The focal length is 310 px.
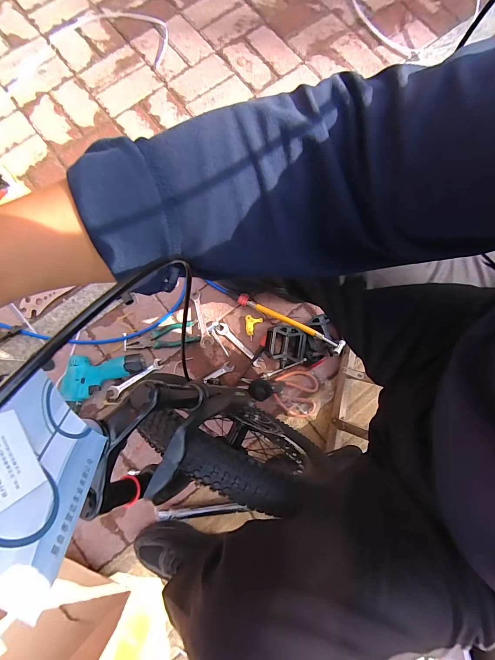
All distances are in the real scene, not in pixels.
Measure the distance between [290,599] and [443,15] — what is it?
153.6cm

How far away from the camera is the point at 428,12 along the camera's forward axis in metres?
0.992

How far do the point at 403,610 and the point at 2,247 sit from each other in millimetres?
436

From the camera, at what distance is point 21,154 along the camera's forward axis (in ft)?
3.096

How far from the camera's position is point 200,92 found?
96.3cm

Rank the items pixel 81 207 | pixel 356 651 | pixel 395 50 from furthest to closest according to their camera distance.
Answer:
pixel 395 50 → pixel 356 651 → pixel 81 207

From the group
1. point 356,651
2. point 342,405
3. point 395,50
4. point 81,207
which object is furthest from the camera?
point 395,50

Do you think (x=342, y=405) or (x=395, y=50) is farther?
(x=395, y=50)

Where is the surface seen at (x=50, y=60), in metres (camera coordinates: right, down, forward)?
(-0.634, -0.866, 1.006)

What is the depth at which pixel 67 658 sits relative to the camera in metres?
0.747

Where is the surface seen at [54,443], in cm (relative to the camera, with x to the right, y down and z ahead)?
(-15.1, 8.9, 24.4)

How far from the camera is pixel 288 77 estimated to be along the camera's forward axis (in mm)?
966

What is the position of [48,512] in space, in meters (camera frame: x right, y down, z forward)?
(-0.131, 0.120, 0.207)

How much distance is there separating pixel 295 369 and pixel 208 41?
1072 mm

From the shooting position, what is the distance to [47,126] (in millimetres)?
955

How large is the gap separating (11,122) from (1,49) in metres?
0.304

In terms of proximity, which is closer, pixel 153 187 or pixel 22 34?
pixel 153 187

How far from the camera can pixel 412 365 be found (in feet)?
1.323

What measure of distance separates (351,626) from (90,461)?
282mm

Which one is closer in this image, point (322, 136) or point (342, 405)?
point (322, 136)

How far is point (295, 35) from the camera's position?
3.246 feet

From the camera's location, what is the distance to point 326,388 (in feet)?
2.618

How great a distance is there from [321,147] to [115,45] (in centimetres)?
128.1
